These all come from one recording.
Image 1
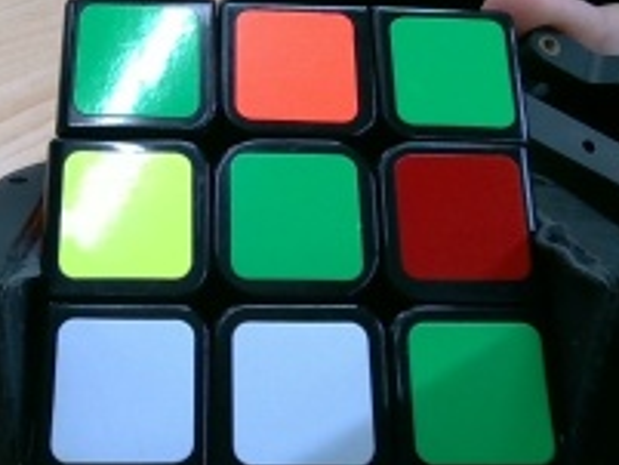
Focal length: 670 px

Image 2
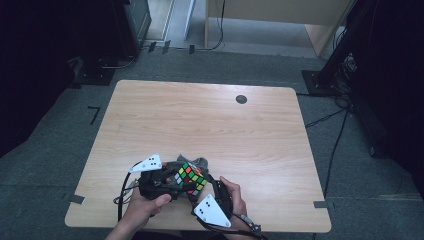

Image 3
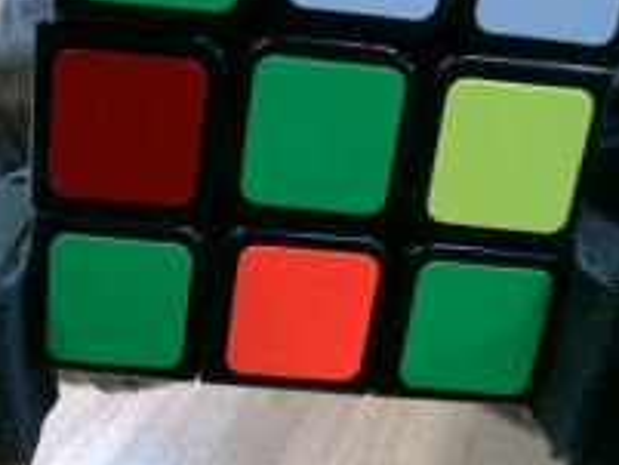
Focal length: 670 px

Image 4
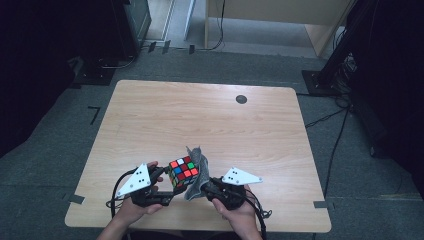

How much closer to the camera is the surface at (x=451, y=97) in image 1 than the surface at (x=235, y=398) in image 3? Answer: 6.6 inches
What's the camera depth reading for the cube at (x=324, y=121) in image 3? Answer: 2.9 inches
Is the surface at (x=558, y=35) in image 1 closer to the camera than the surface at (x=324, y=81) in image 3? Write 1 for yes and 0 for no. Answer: 0
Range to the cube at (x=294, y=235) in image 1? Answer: 3.2 inches
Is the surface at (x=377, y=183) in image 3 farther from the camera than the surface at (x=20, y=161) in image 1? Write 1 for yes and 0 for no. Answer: 0
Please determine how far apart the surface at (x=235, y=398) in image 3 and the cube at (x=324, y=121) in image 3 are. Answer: 8.0 inches
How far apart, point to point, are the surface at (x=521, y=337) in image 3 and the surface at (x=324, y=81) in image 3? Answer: 1.6 inches
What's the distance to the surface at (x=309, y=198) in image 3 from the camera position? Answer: 3.1 inches
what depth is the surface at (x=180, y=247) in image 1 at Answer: 3.1 inches
